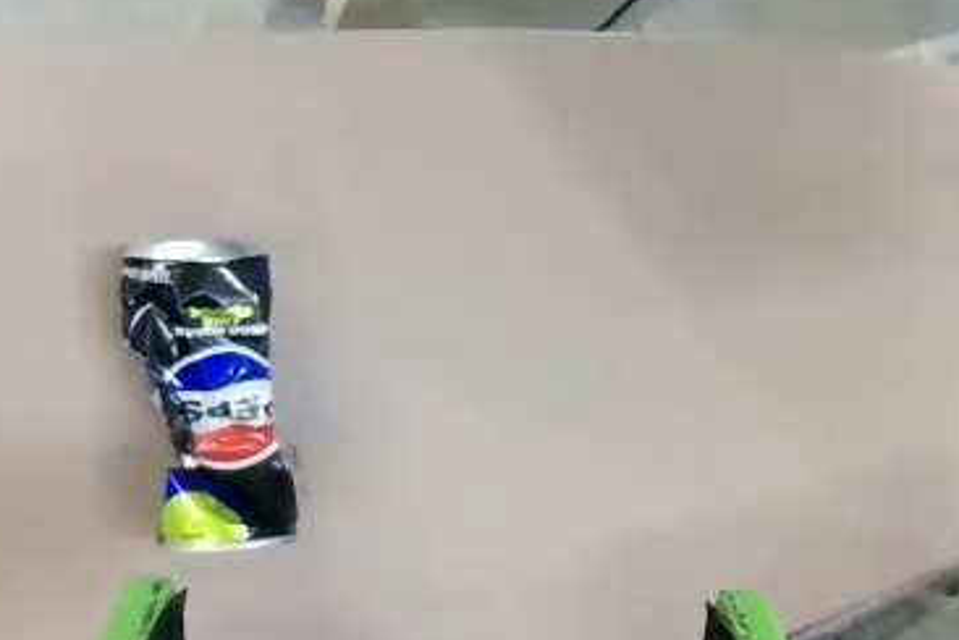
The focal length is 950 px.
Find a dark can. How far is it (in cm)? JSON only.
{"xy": [197, 295], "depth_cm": 31.8}
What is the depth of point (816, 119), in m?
0.48
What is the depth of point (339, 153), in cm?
38.5
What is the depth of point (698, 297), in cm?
44.9
